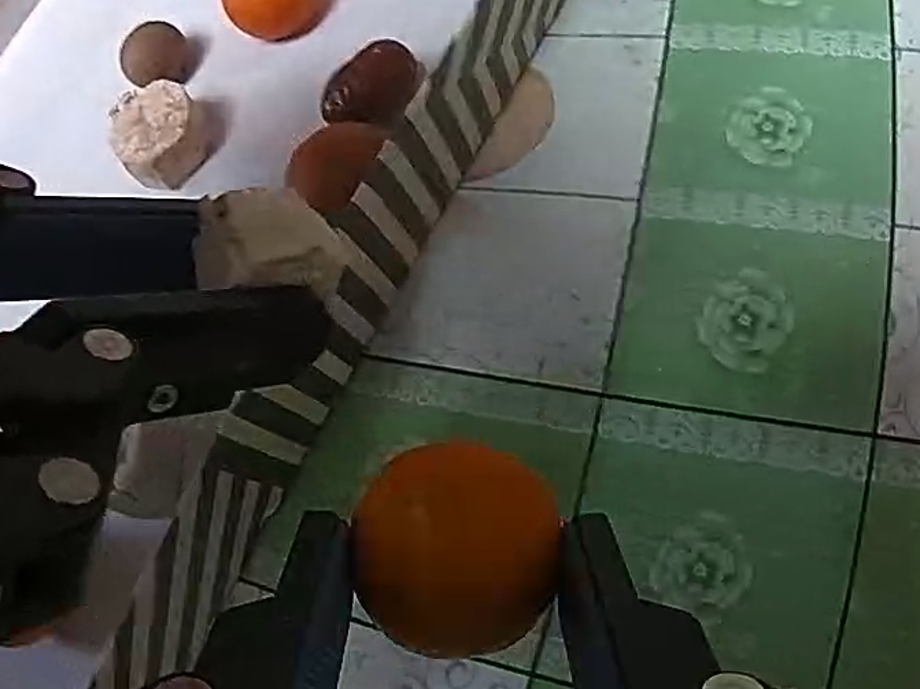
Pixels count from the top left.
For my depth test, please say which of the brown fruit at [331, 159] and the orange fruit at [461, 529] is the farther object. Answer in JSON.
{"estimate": "brown fruit"}
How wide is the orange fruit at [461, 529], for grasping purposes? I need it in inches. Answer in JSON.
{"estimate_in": 1.1}
